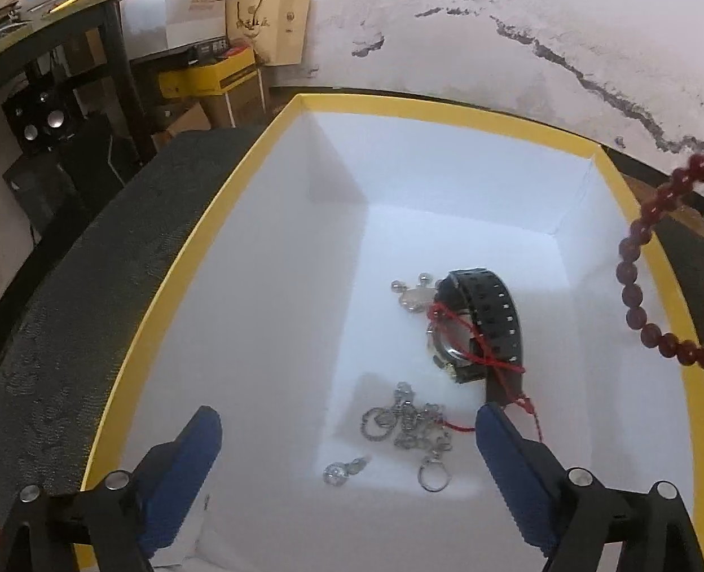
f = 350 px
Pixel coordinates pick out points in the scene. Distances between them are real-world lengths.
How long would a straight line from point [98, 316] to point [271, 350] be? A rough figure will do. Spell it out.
Seventeen centimetres
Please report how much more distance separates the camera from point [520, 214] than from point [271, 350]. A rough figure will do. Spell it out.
Seven centimetres
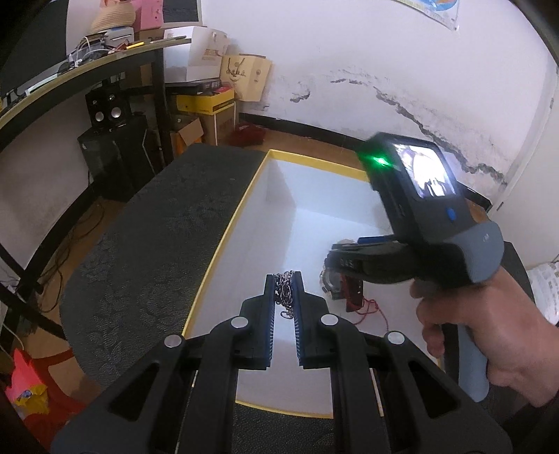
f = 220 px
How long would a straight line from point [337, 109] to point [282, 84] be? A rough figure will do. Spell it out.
Forty-three centimetres
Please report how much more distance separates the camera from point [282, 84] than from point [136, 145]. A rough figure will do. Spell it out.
Fifty-four centimetres
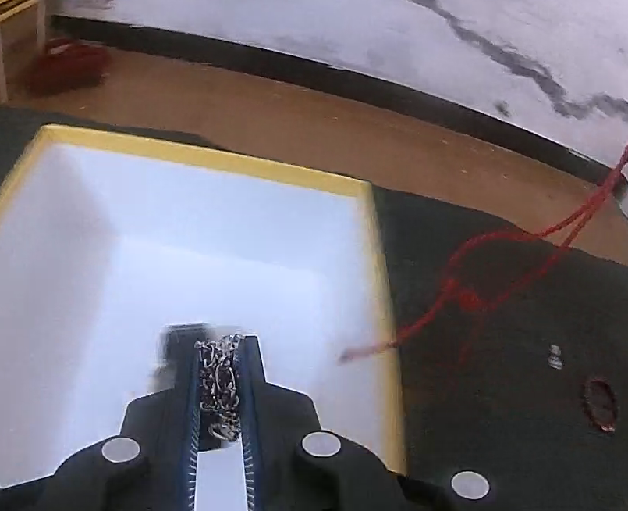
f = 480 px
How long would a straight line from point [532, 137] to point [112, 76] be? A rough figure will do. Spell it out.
One hundred fifty-five centimetres
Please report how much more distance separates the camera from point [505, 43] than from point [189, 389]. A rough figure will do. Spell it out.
One hundred thirty-seven centimetres
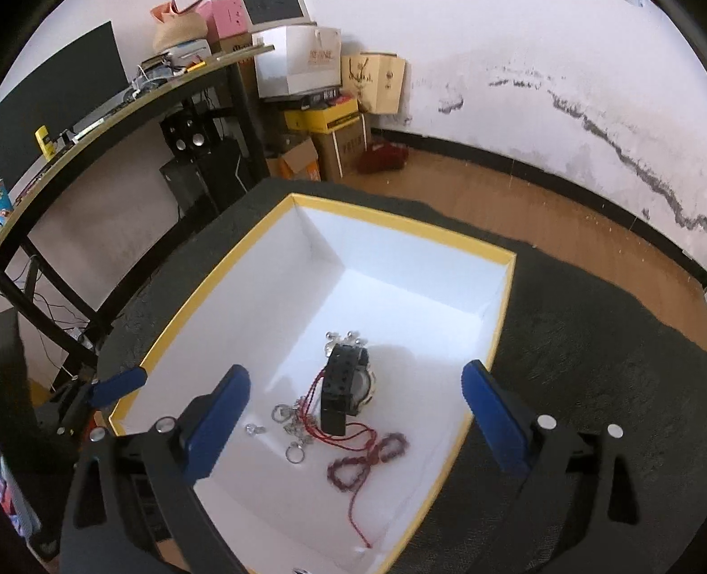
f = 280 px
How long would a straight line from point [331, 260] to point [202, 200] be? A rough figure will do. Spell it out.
Eighty-seven centimetres
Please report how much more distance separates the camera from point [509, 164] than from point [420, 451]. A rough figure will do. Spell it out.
Ninety-six centimetres
